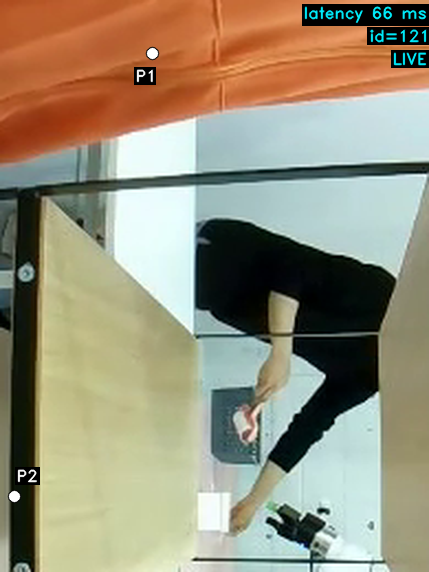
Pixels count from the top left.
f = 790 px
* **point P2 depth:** 12 inches.
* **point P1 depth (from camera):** 20 inches.
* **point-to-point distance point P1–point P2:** 13 inches.
